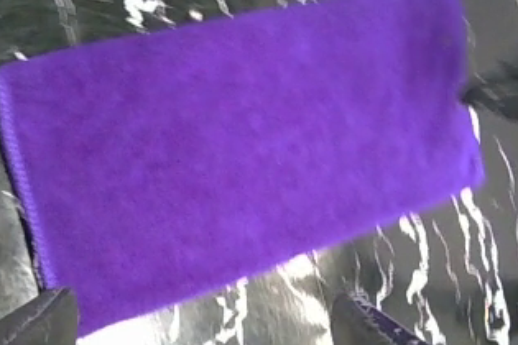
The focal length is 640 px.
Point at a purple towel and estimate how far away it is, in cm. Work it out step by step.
Pixel: (196, 155)
Edge pixels: (216, 21), (282, 260)
Span in the image = sqrt((282 - 216)**2 + (260 - 21)**2) = 248 px
Physical span ~ 14.3 cm
Depth = focal length * physical span / span in the image = 640 * 14.3 / 248 = 36.9 cm
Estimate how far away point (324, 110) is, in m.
0.387
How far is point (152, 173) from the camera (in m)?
0.347
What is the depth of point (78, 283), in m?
0.334
